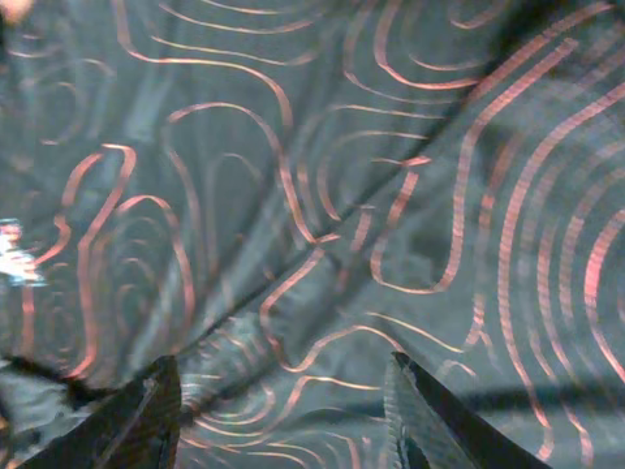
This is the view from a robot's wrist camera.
Prompt: Can you tell me whether the spot at pixel <613, 420> or the spot at pixel <281, 400> is closer to the camera?
Response: The spot at pixel <613, 420>

Prompt: Camera-to-spot at pixel <559, 434> range?
Response: About 20 cm

Prompt: depth from camera for the spot at pixel <152, 153>
Response: About 26 cm

Prompt: Now find how far the spot at pixel <307, 190> is from the spot at pixel <281, 400>.
Response: About 14 cm

Prompt: Which is at less depth: the spot at pixel <449, 416> or the spot at pixel <307, 190>?
Response: The spot at pixel <449, 416>

Prompt: The spot at pixel <143, 159> is how far from the camera?
Response: About 27 cm

Prompt: What's the 3D distance the spot at pixel <449, 416> to the spot at pixel <143, 159>?
Response: About 25 cm

Prompt: need distance the spot at pixel <613, 420> to the spot at pixel <152, 153>
Response: About 28 cm

